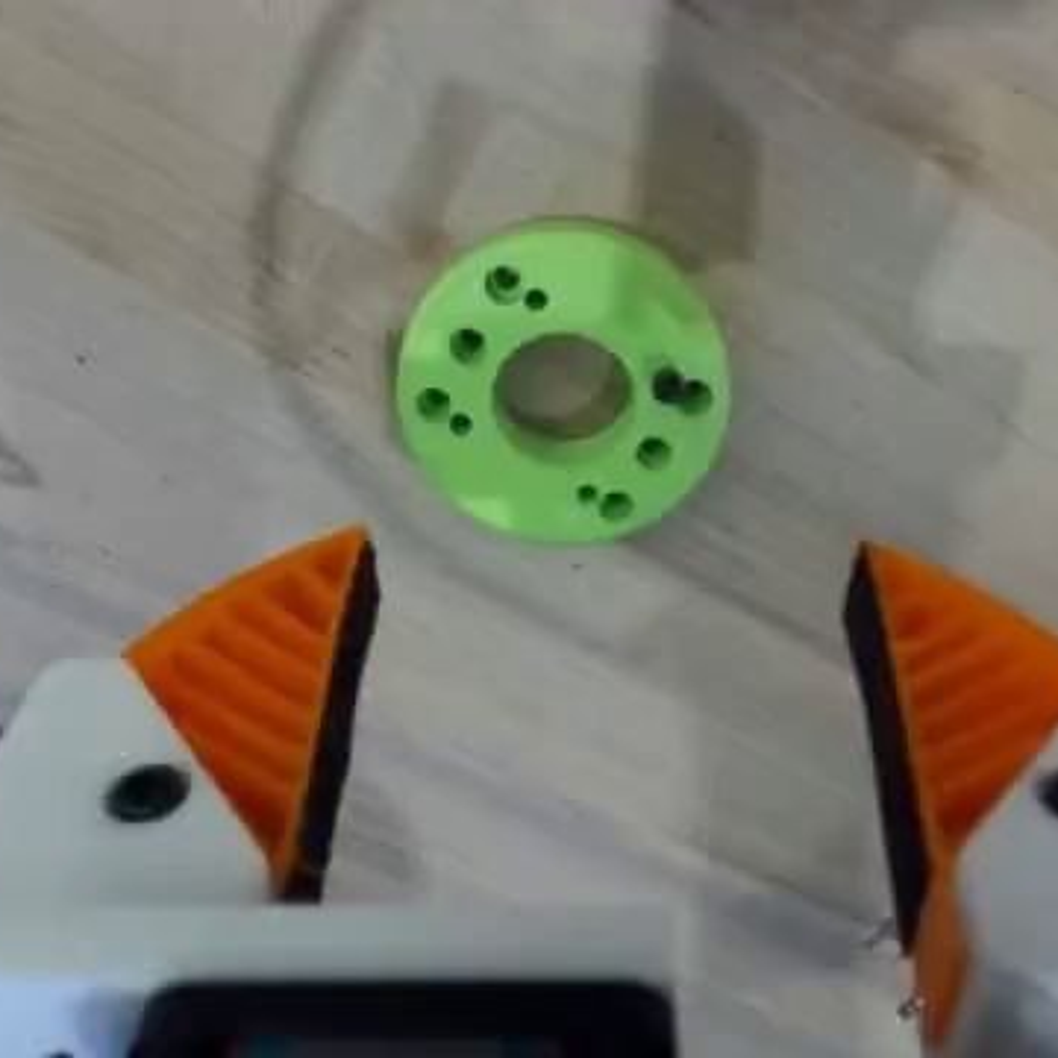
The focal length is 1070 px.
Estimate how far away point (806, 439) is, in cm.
31.0
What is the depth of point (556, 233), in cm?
26.6
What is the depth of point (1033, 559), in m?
0.326
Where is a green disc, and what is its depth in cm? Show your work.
Position in the image: (571, 480)
Edge pixels: (450, 270), (679, 498)
Span in pixels = √((679 - 450)² + (498 - 270)²) = 323 px
Real span ≈ 8.6 cm
Distance from the camera = focal length · real span / span in pixels = 1070 · 8.6 / 323 = 28.5 cm
